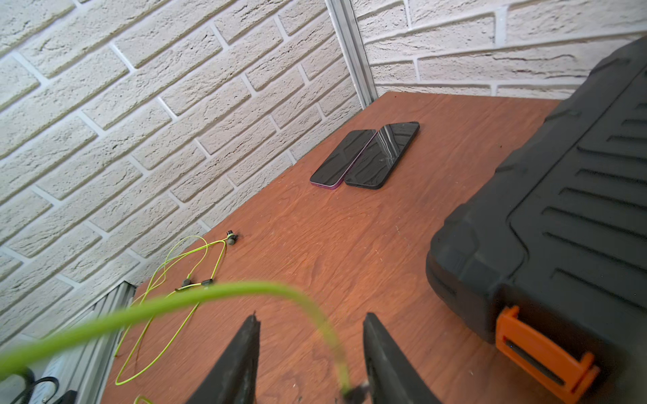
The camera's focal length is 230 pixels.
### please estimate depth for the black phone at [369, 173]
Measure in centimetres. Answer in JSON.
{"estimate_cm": 34.7}

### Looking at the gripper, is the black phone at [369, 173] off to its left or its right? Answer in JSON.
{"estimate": "right"}

